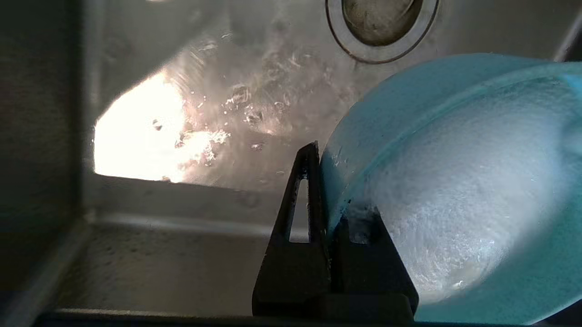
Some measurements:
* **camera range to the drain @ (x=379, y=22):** 28.8 cm
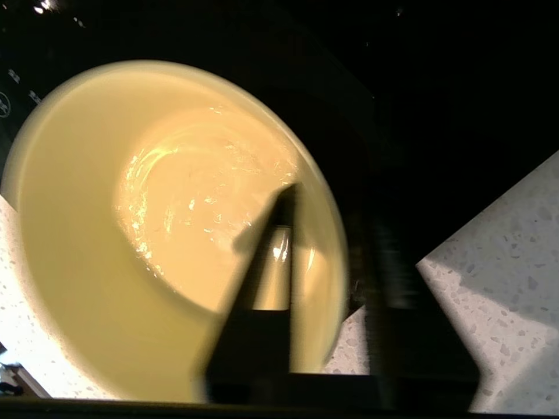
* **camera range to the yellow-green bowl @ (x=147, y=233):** 17.9 cm
